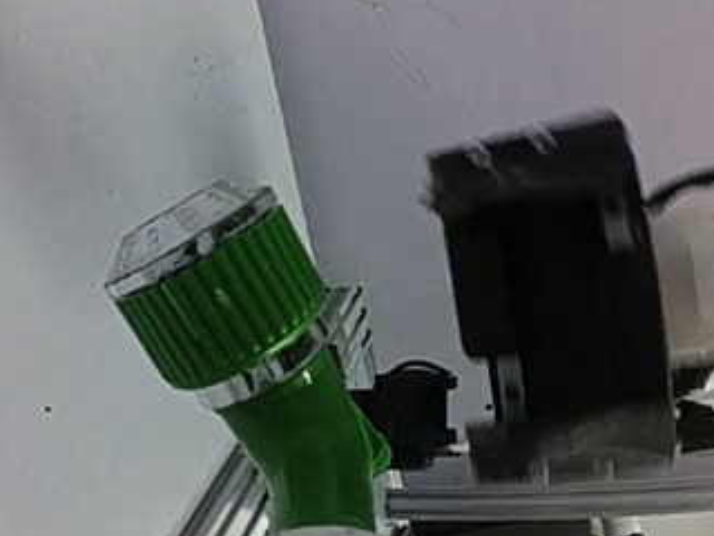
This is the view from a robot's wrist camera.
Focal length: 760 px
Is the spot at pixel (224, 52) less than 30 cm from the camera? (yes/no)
no

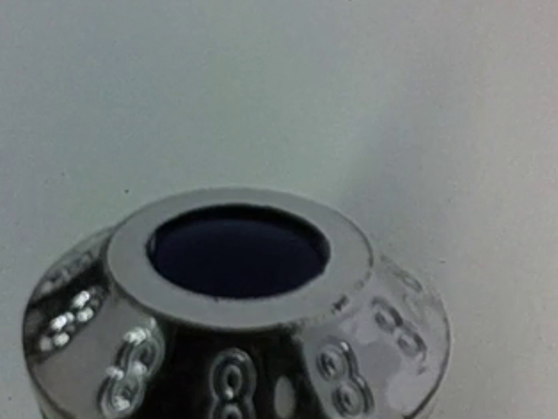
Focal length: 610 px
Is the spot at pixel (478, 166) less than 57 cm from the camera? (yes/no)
yes

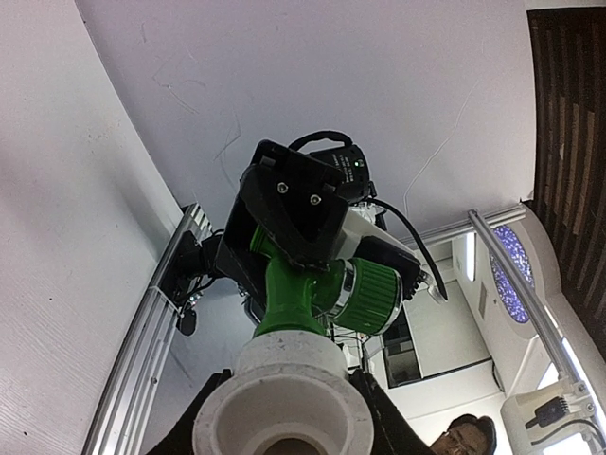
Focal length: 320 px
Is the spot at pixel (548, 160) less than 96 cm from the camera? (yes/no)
no

